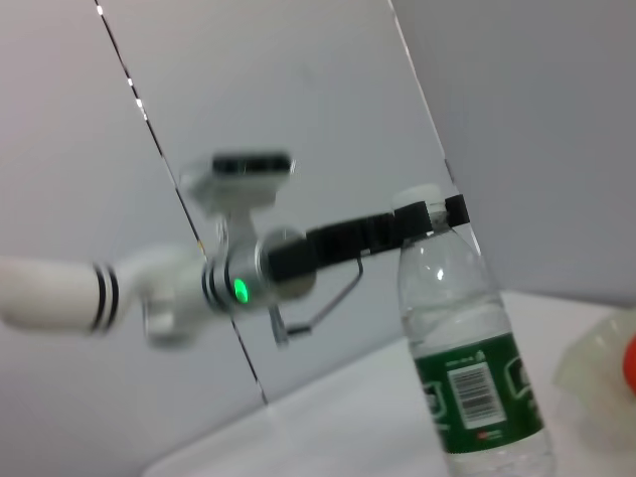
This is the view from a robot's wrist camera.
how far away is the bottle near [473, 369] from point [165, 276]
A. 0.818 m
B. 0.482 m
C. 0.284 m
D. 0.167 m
C.

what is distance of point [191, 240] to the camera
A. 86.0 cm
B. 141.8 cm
A.

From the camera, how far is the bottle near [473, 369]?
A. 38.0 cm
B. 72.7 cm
A.

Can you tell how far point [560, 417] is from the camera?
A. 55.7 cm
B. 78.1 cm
A.

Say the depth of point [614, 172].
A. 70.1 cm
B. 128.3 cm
A.

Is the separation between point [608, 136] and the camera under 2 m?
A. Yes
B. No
A.

